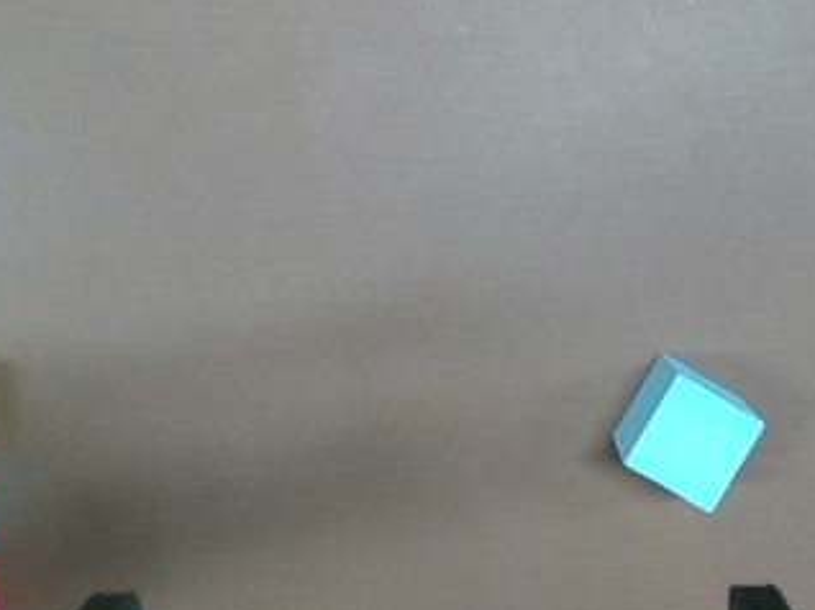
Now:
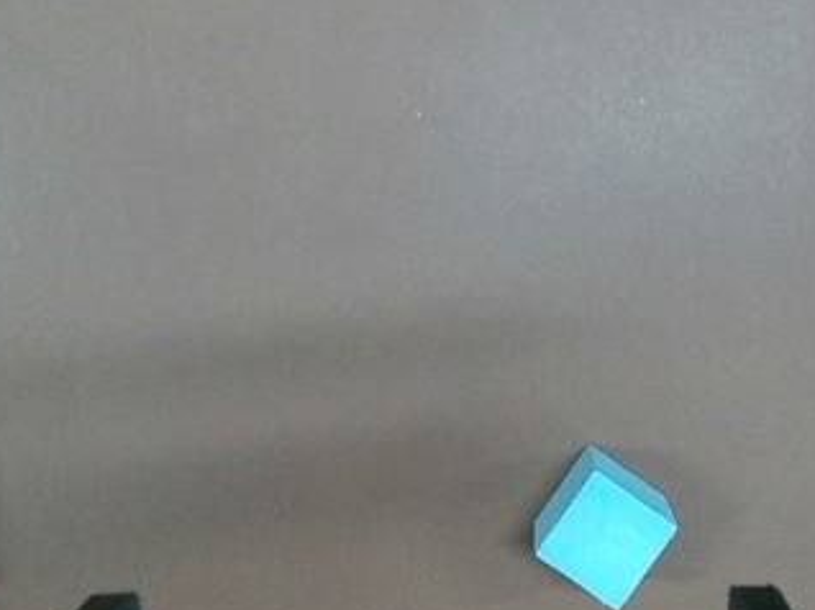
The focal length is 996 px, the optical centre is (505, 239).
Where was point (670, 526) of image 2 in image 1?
[757, 424]
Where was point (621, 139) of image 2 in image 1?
[672, 39]
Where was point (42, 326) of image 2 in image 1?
[91, 280]
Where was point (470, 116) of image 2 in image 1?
[516, 27]
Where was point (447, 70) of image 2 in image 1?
out of view
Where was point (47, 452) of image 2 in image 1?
[108, 408]
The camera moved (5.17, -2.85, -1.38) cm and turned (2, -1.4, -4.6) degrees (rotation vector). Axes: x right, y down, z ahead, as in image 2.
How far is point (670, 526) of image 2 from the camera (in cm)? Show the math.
Match in image 1: (757, 424)
Lens distortion: small
Without the rotation = (757, 424) rotated by (-2, 1.4, 4.6) degrees = (768, 482)
Disparity in x = 768 − 670 = 98 px
Pixels from centre = 768 − 505 = 263 px
Depth = (focal length × move right − pixels from centre × move ahead) / disparity = (996 × 5.17 − 263 × (-1.38)) / 98 = (5149.32 − (-362.94)) / 98 = 5512.26 / 98 = 56.2 cm
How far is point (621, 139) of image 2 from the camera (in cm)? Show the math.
Match in image 1: (672, 39)
Lens distortion: small
Without the rotation = (672, 39) rotated by (-2, 1.4, 4.6) degrees = (710, 89)
Disparity in x = 710 − 621 = 89 px
Pixels from centre = 710 − 505 = 205 px
Depth = (focal length × move right − pixels from centre × move ahead) / disparity = (996 × 5.17 − 205 × (-1.38)) / 89 = (5149.32 − (-282.9)) / 89 = 5432.22 / 89 = 61.0 cm
